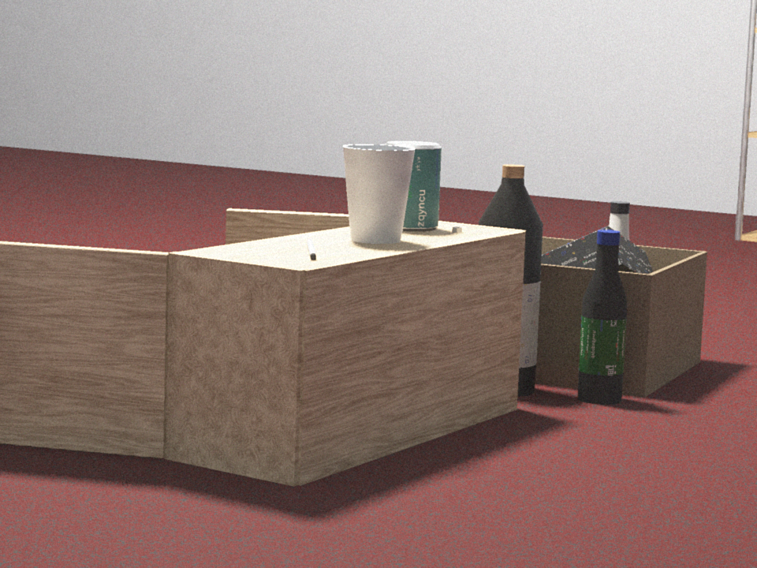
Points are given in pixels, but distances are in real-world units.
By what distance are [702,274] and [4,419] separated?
3.697ft

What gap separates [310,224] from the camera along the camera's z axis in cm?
242.2

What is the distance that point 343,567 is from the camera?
1653 millimetres

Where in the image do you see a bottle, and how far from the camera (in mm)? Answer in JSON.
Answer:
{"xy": [603, 327], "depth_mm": 2376}

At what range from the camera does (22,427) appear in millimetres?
2048

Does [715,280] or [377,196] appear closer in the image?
[377,196]

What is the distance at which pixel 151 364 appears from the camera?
2.003 m

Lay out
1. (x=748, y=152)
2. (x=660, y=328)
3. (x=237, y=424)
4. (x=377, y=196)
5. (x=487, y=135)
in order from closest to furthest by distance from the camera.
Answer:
1. (x=237, y=424)
2. (x=377, y=196)
3. (x=660, y=328)
4. (x=748, y=152)
5. (x=487, y=135)

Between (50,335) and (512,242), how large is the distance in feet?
2.007

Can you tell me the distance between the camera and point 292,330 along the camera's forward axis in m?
1.906

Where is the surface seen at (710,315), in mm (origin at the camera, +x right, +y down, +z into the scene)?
(586, 56, 3145)

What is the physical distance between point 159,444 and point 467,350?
0.422 meters

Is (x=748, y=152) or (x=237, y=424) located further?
(x=748, y=152)

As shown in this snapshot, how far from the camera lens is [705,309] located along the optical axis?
3.213 metres

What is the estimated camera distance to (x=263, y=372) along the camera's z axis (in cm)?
193.3

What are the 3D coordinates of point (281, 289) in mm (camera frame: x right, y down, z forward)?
(-104, 6, 1908)

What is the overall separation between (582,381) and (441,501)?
0.563 metres

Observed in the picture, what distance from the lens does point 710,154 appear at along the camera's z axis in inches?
191.35
